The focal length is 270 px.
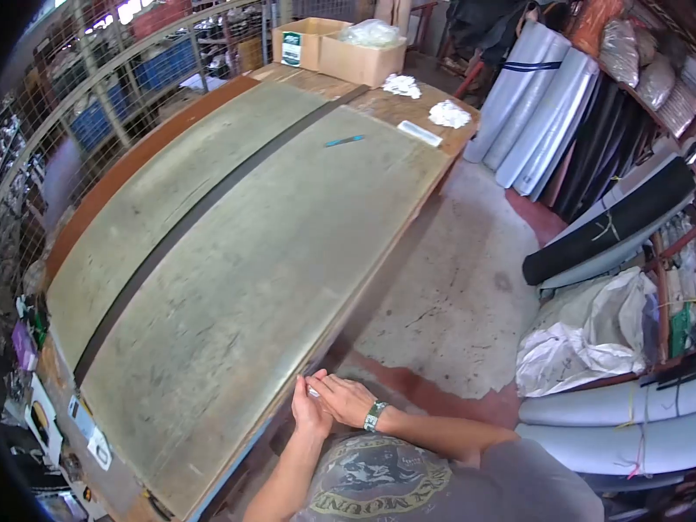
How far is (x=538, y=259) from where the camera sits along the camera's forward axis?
147.2 cm

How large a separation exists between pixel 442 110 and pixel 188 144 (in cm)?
113.3

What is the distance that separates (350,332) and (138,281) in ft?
3.381

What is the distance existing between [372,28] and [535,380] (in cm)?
212.1

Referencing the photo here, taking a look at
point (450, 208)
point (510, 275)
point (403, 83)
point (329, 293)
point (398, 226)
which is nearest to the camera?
point (329, 293)

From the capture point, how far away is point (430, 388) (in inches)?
51.65

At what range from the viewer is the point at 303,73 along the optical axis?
116.4 cm

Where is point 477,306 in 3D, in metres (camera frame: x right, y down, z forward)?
(0.805, 0.286, 1.516)

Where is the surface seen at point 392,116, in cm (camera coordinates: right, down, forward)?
(18.1, -61.3, 100.8)

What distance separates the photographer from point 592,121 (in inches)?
50.37

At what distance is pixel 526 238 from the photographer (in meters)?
1.756

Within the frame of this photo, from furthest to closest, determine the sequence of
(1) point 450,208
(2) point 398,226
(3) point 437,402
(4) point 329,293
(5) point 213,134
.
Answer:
(1) point 450,208 > (3) point 437,402 > (5) point 213,134 > (2) point 398,226 > (4) point 329,293

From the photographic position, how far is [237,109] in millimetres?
1005

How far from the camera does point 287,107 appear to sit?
993 mm

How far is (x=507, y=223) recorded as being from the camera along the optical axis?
183.0 cm

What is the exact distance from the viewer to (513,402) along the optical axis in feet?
4.097

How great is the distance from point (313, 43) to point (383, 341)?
1.645 meters

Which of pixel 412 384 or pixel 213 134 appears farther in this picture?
pixel 412 384

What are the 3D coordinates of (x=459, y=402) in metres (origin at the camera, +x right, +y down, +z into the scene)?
(0.612, 0.810, 1.266)

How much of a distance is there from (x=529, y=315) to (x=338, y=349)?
1293 millimetres

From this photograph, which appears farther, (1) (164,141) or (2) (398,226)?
(1) (164,141)

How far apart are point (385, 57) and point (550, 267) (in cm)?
162.7

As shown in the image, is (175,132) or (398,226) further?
(175,132)
